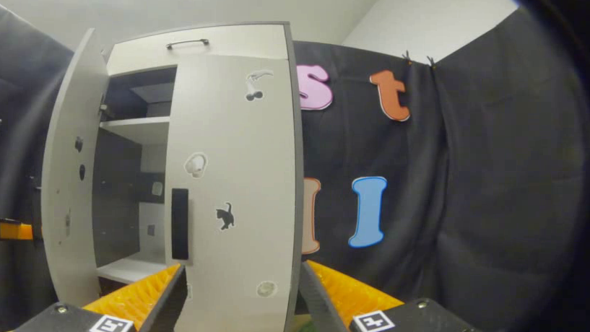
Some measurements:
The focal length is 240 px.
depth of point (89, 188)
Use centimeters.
roughly 38.2 centimetres
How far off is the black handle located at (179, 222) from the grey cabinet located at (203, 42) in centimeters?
roughly 51.0 centimetres
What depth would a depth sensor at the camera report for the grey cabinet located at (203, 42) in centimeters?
roughly 49.3 centimetres
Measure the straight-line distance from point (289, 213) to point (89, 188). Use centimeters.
roughly 47.3 centimetres
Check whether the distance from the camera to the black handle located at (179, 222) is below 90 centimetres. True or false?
true
